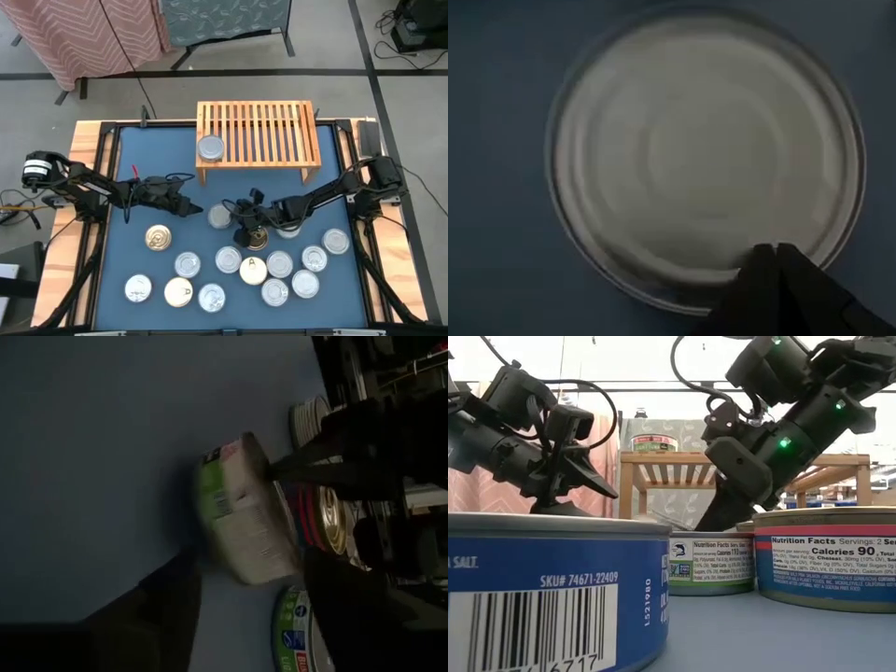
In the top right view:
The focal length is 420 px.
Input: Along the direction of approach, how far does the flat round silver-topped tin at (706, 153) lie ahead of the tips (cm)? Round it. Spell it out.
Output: three centimetres
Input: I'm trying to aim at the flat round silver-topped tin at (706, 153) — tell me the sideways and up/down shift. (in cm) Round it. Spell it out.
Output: left: two centimetres, up: two centimetres
